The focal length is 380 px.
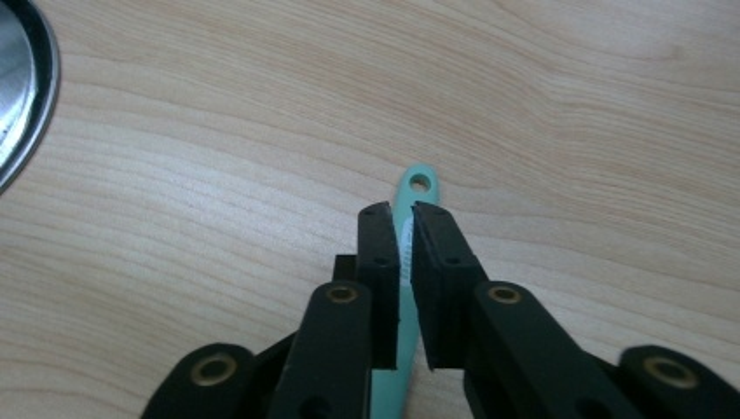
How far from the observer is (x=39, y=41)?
0.532 feet

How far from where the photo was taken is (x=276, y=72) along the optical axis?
0.16 m

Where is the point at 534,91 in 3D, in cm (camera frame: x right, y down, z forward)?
(7.2, -5.1, 16.4)

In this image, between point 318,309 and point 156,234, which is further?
point 156,234

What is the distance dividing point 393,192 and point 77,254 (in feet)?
0.39

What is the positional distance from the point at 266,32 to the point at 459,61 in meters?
0.09

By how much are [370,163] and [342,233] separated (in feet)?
0.10

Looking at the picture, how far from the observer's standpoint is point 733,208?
5.88 inches

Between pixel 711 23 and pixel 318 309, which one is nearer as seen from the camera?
pixel 318 309

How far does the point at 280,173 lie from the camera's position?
5.91 inches

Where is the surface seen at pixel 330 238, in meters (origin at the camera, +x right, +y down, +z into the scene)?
(-0.014, 0.011, 0.143)

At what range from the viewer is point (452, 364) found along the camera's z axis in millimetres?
76

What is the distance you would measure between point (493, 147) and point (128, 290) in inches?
5.87

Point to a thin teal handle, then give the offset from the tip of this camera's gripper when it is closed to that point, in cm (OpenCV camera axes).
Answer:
(417, 185), offset (1.0, -1.6, 3.8)

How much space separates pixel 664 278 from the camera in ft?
0.46

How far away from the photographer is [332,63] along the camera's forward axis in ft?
0.54

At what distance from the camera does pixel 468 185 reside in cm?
15.0
